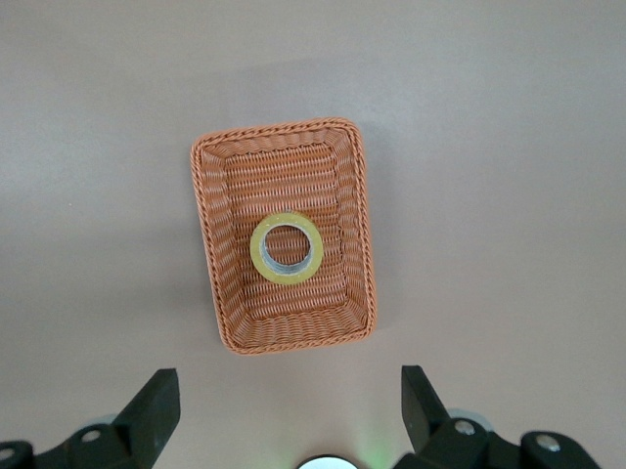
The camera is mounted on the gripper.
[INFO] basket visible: True
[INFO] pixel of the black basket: Not found
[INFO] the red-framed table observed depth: Not in view
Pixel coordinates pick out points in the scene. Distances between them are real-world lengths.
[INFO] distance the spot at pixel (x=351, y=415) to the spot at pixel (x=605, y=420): 47.5 cm
